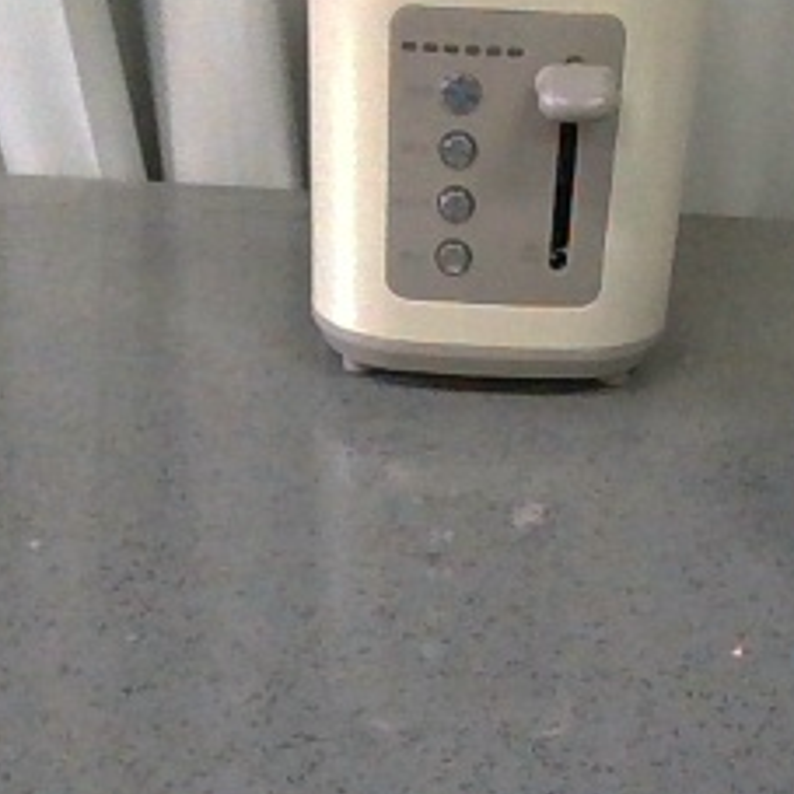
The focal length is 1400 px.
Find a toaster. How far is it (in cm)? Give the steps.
Position in the image: (505, 5)
Edge pixels: (311, 105), (685, 122)
Size in the image = √((685 - 311)² + (122 - 105)²) = 374 px
Physical size ≈ 14.0 cm
Depth = focal length · physical size / size in the image = 1400 · 14.0 / 374 = 52.4 cm
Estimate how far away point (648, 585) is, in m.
0.46
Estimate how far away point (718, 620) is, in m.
0.45
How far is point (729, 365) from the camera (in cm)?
61.5
